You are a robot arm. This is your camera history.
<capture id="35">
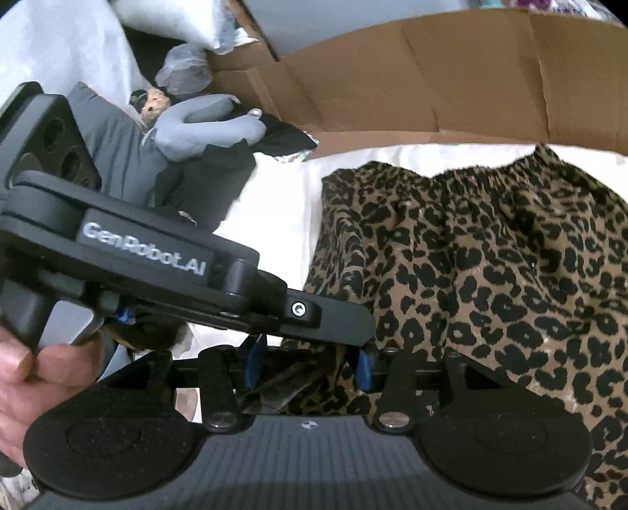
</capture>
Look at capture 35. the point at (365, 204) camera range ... 36.3 cm
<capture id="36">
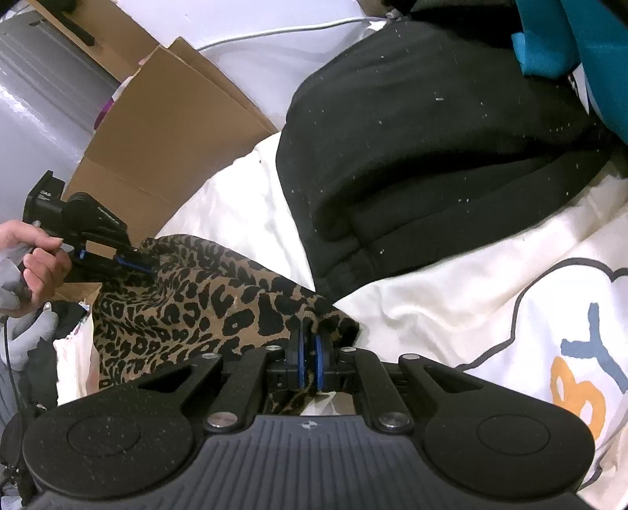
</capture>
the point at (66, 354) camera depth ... 53.2 cm
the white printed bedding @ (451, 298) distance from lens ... 14.8 cm
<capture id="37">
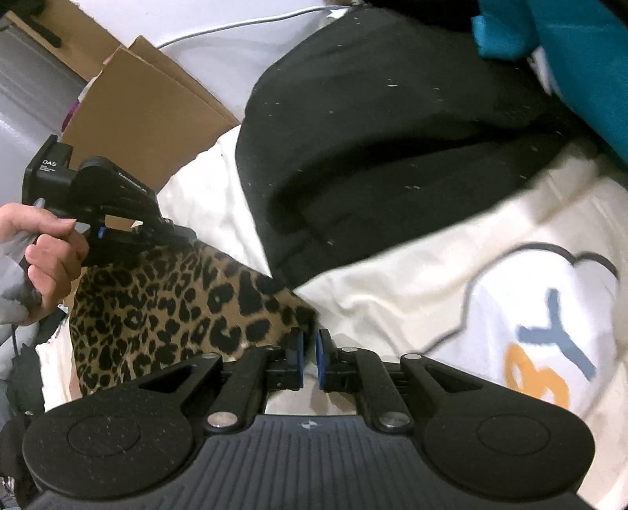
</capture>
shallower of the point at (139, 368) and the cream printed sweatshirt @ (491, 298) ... The cream printed sweatshirt @ (491, 298)
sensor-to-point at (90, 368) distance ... 28.4 cm
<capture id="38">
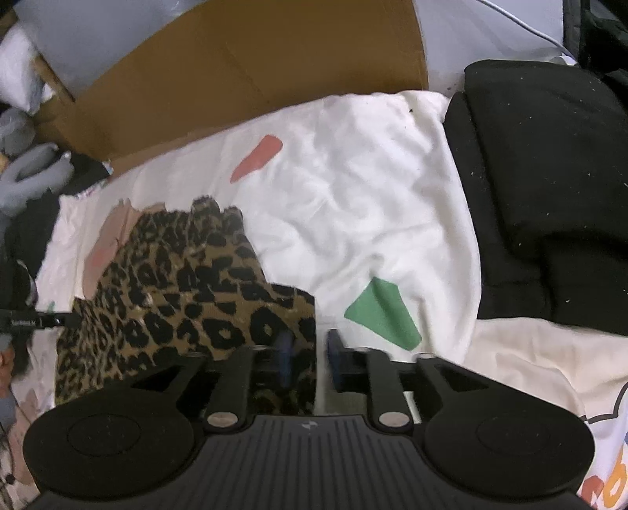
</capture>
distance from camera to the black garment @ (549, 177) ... 14.8 cm
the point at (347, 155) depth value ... 27.1 cm
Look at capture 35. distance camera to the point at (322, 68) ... 50.5 cm
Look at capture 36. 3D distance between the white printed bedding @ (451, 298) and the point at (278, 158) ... 24.6 cm
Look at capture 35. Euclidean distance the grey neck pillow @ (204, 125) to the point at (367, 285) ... 49.3 cm
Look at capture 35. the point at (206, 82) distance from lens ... 63.1 cm
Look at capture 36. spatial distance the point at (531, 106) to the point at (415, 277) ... 15.3 cm
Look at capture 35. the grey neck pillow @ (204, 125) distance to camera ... 54.3 cm
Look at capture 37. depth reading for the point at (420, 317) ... 14.9 cm
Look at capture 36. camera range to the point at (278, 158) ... 31.5 cm
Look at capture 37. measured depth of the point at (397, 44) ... 21.0 cm
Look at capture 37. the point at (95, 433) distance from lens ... 4.0 cm
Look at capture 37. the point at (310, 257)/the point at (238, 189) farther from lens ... The point at (238, 189)
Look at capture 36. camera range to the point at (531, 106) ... 13.9 cm
